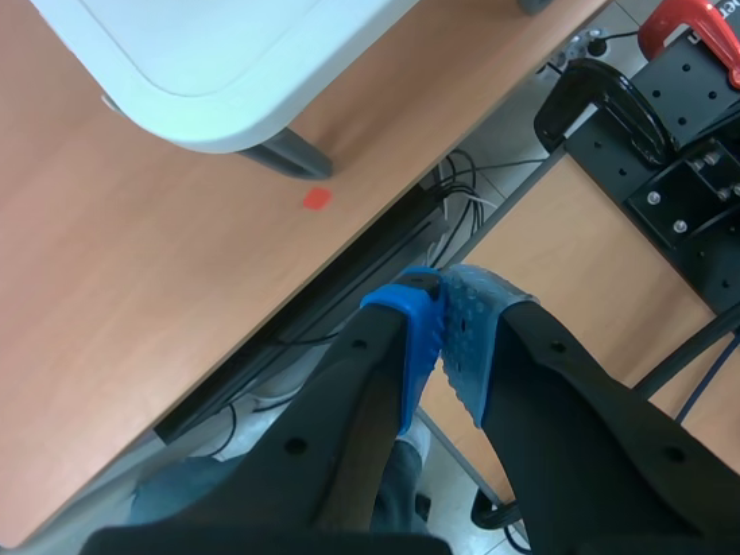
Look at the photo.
depth at the surface at (643, 426) - 7 cm
the surface at (16, 400) vs the surface at (425, 274) nearer - the surface at (425, 274)
the surface at (210, 65) depth - 26 cm
the surface at (54, 460) distance from lens - 54 cm
distance the surface at (54, 460) to the surface at (104, 554) - 59 cm
